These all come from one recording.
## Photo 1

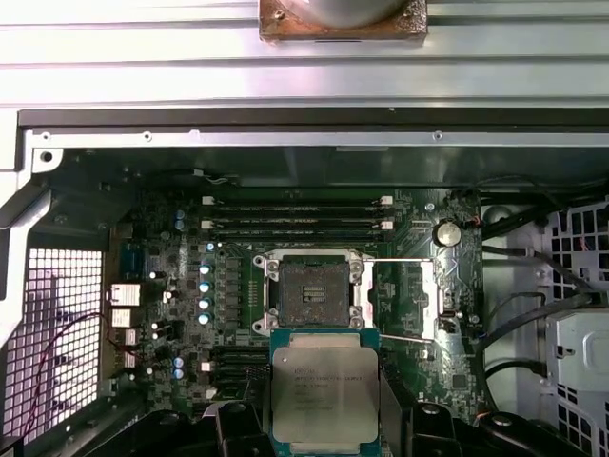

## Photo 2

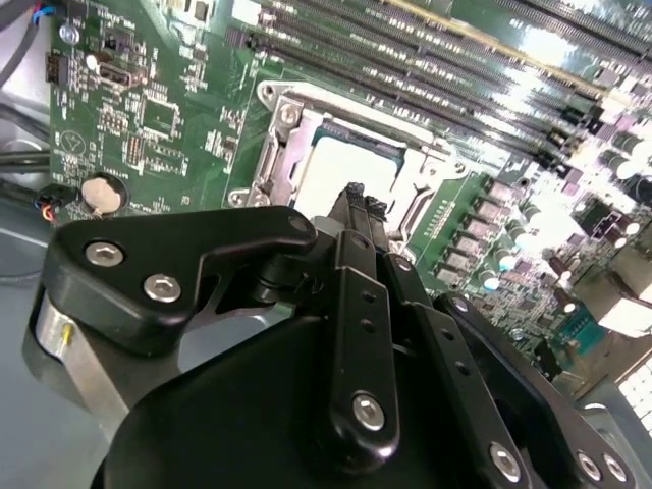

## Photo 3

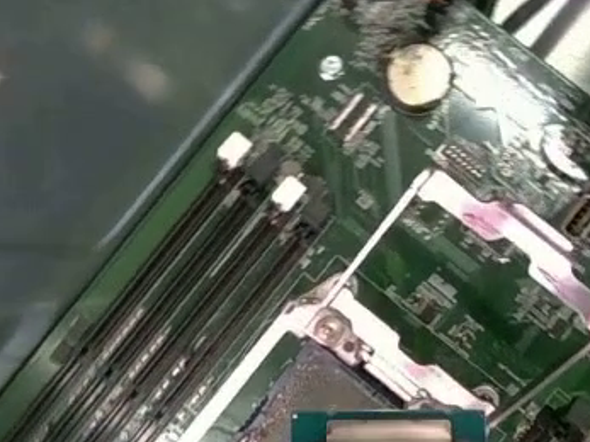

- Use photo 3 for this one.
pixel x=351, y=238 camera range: 21.1 cm
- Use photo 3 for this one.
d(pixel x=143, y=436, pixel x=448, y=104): 14.0 cm
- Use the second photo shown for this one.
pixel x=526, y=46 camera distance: 15.9 cm
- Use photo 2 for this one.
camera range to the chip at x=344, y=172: 18.6 cm
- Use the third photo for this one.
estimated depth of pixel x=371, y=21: 21.5 cm
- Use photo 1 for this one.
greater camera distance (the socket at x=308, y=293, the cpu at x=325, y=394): The socket
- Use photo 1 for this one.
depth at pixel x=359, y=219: 32.0 cm
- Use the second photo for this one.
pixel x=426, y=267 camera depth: 21.8 cm
